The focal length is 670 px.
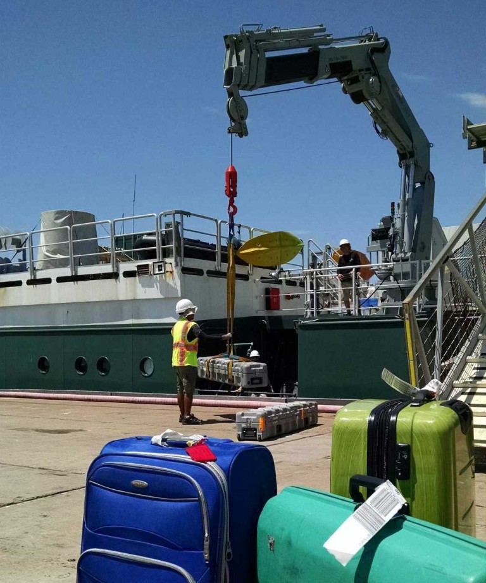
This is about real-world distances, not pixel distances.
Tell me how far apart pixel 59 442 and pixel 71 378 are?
6979 millimetres

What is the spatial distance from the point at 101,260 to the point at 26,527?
13227 millimetres

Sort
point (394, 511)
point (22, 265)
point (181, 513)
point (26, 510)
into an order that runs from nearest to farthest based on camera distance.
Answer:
1. point (394, 511)
2. point (181, 513)
3. point (26, 510)
4. point (22, 265)

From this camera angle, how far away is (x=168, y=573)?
2.83 meters

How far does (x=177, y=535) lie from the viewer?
2.84 m

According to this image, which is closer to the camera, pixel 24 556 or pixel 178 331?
pixel 24 556

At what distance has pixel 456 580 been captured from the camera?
2121 mm

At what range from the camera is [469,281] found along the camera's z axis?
8.52m

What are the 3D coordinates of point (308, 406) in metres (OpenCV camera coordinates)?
(0.89, 1.56, 9.05)

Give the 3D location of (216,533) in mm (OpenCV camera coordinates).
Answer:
(-112, 1009, 2779)

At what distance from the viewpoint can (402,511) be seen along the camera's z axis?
2.51m

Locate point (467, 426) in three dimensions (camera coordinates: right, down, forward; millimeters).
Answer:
(1208, 727, 3582)

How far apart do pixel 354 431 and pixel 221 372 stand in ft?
24.2

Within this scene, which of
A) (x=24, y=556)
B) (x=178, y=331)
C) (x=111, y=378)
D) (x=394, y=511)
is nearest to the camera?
(x=394, y=511)

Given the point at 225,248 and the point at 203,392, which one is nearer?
the point at 203,392

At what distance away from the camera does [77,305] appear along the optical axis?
50.4 ft

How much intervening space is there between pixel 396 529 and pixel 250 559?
0.83m

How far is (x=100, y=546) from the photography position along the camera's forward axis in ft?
10.1

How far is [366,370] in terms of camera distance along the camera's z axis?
441 inches

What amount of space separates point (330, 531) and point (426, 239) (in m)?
10.9

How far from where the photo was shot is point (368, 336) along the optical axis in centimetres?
1121

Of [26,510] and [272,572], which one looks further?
[26,510]

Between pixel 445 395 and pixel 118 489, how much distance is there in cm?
452
